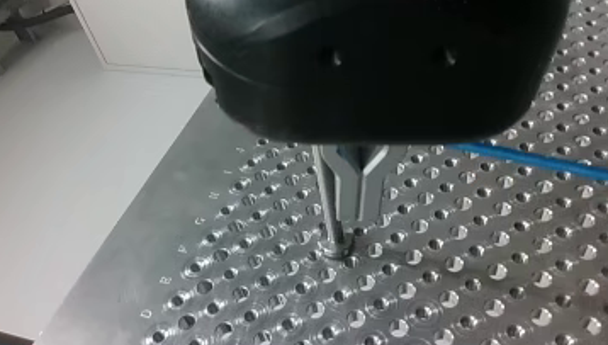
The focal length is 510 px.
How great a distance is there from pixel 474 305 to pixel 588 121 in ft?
0.486

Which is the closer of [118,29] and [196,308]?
[196,308]

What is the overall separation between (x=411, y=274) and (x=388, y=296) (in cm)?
1.7

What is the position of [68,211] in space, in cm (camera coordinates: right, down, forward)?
(-59.6, 10.0, 133.2)

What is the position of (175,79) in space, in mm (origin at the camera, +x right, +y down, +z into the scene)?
(-407, -297, 1663)

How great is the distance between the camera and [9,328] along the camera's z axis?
1.117m

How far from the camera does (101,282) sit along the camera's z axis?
0.916ft

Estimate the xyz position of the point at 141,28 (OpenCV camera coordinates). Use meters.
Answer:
(-0.484, -0.432, 1.573)

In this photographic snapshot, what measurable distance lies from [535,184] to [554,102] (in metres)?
0.072

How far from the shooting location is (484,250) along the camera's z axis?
0.840 ft

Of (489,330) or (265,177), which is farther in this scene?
(265,177)

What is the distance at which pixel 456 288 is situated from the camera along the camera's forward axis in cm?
24.5

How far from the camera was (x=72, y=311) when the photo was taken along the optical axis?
26.9cm

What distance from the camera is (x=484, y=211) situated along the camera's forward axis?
0.273 metres

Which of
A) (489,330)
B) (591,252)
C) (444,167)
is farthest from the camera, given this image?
(444,167)

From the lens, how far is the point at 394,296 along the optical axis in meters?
0.246

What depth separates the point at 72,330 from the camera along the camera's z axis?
0.261 metres

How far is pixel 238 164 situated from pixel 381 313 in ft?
0.451

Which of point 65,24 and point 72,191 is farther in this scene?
point 65,24

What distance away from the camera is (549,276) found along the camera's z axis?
0.241 m

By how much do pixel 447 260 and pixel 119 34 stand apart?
1575mm

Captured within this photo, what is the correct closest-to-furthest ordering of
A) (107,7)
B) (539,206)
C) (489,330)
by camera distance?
(489,330), (539,206), (107,7)

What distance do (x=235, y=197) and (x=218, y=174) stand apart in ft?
0.083
